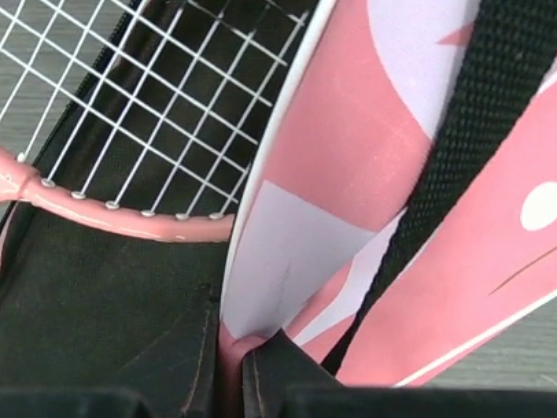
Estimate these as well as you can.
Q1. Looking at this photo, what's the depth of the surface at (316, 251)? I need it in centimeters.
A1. Approximately 11.8 cm.

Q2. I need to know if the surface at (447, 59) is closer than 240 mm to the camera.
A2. Yes.

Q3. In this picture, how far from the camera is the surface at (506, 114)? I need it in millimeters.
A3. It's 134 mm away.

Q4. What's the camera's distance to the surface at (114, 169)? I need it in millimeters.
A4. The surface at (114, 169) sits about 237 mm away.

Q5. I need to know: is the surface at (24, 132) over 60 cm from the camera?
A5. No.

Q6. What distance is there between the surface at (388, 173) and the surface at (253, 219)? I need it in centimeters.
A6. It comes to 3.6 cm.

